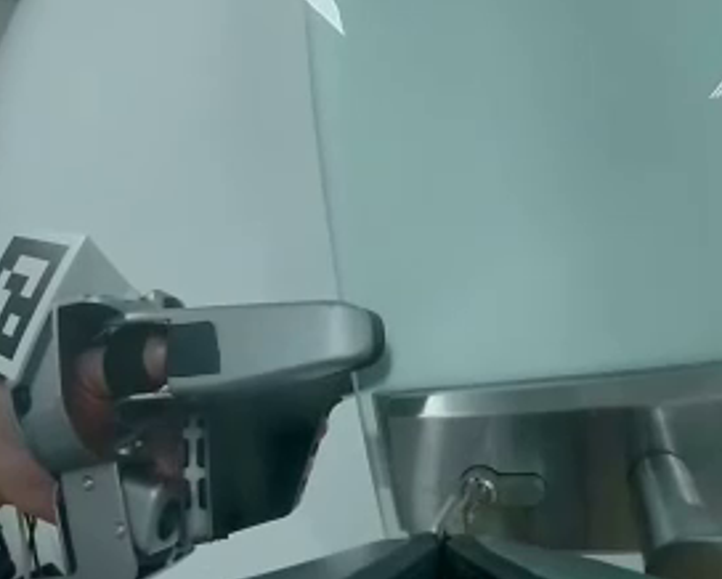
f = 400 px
Judging by depth only, is the spot at 521,553 nearer to the viewer than the brushed-steel lock plate at 606,442? (Y/N)
Y.
The spot at 208,248 and the spot at 404,354: which one is nearer to the camera?
spot at 404,354
Is the gap between the camera and the spot at 643,197 smaller than 70 millimetres? (Y/N)
N.
I want to know how far the spot at 659,195 is from the camera. (in mm) Leave out the unit.
131
Could you work out the distance between the brushed-steel lock plate at 606,442 and the spot at 404,354? (in mm) Leave out the unit.
92
